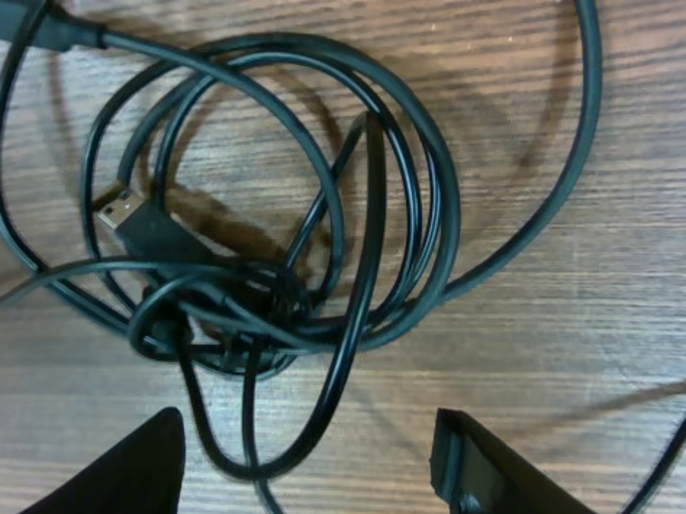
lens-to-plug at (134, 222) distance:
13.3 cm
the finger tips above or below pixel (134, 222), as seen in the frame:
below
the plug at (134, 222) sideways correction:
left by 5.2 cm
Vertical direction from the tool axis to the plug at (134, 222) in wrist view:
up
